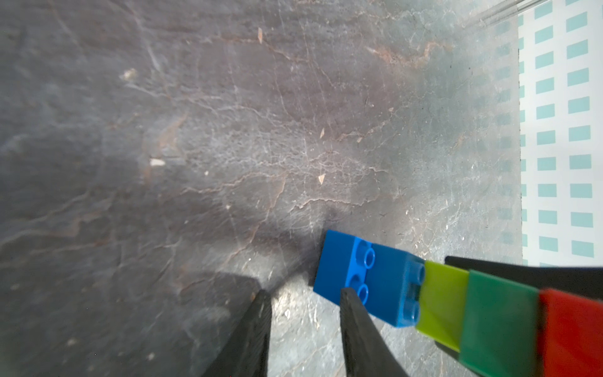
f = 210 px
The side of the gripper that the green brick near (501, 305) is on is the right.
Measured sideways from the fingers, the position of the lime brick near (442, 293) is 0.064 metres to the right.
